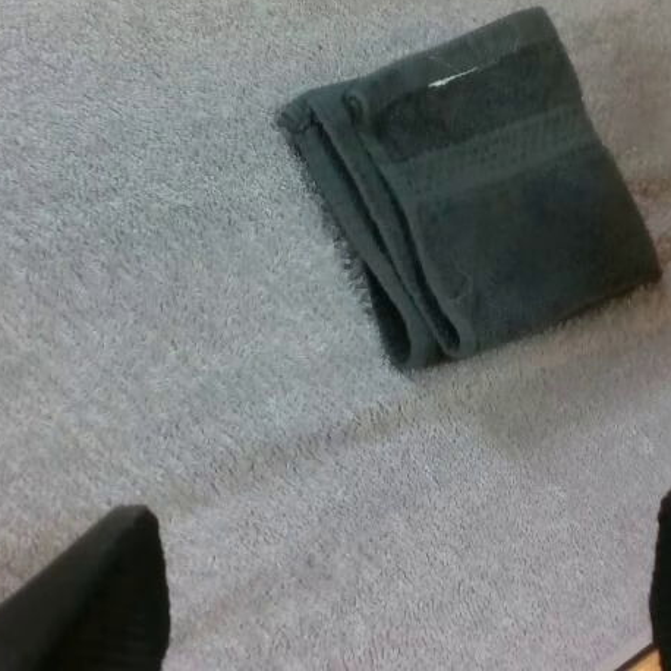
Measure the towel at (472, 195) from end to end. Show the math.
True span ≈ 13.6 cm
Edges: (409, 57), (533, 330)
Span in pixels = √((533 - 409)² + (330 - 57)²) = 300 px
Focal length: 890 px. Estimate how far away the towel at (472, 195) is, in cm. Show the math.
Depth = focal length · true span / span in pixels = 890 · 13.6 / 300 = 40.3 cm
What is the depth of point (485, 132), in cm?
41.2
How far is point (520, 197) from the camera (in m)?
0.411
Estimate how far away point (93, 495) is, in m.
0.311
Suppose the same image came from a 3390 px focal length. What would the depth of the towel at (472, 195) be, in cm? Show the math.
Depth = focal length · true span / span in pixels = 3390 · 13.6 / 300 = 153.7 cm
